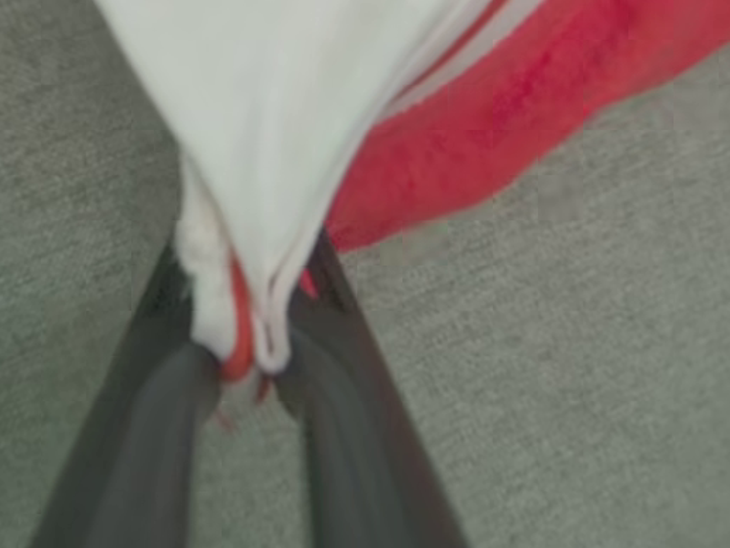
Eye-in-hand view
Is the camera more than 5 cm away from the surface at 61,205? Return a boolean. true
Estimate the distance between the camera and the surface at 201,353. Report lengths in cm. 7.7 cm
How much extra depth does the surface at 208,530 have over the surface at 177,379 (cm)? 5.7 cm
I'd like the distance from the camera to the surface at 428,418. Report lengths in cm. 14.0 cm
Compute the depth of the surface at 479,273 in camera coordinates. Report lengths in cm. 13.5 cm
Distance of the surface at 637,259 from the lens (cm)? 14.7 cm
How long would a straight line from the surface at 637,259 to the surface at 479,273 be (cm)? 3.3 cm
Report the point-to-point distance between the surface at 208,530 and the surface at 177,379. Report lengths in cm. 6.7 cm
